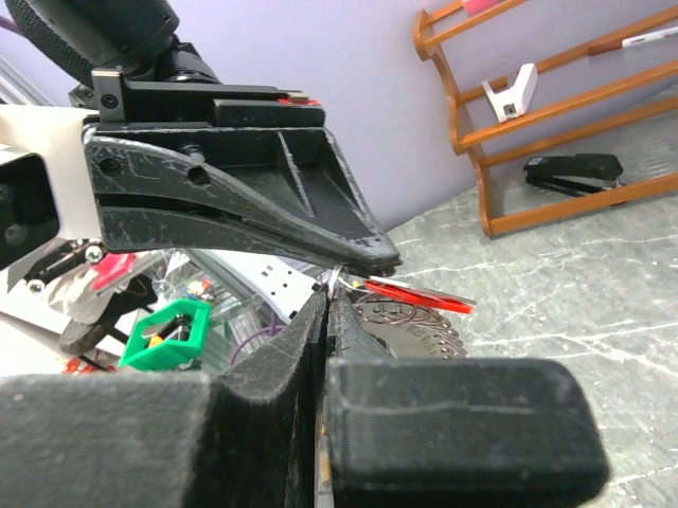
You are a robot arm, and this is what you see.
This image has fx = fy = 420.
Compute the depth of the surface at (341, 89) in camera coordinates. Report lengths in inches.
Roughly 26.5 in.
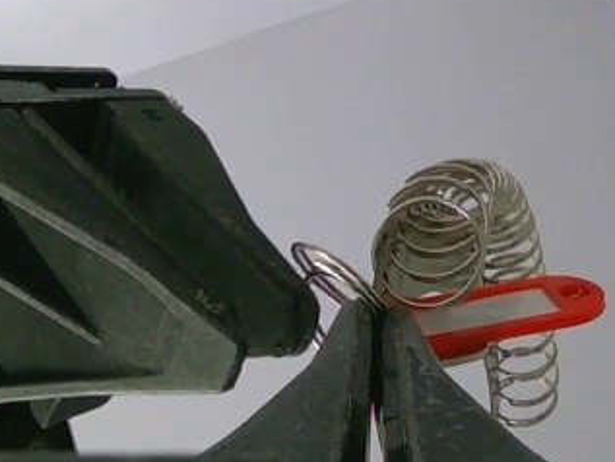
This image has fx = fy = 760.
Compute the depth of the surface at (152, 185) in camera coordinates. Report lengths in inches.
Roughly 6.8 in.
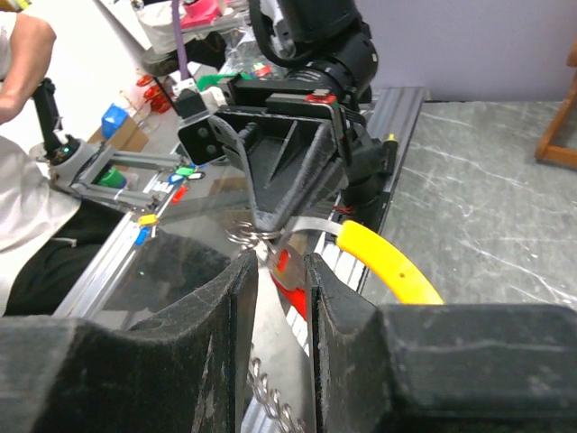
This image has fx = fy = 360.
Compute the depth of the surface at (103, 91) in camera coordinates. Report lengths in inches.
Roughly 97.6 in.
